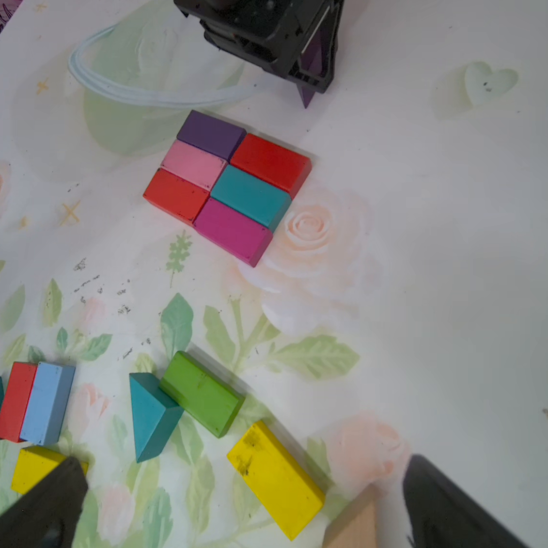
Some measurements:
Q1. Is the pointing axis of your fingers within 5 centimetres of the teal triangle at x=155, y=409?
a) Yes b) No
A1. b) No

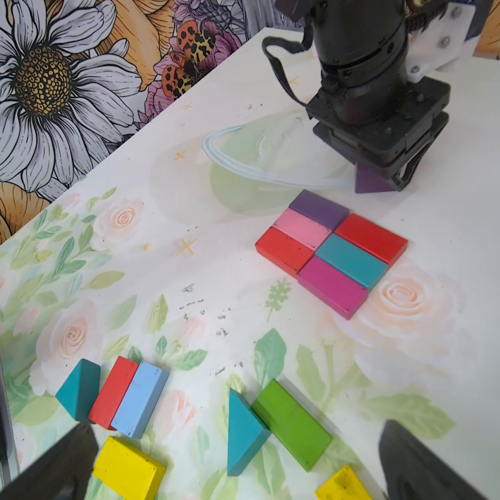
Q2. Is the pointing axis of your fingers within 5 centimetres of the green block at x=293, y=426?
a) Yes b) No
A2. b) No

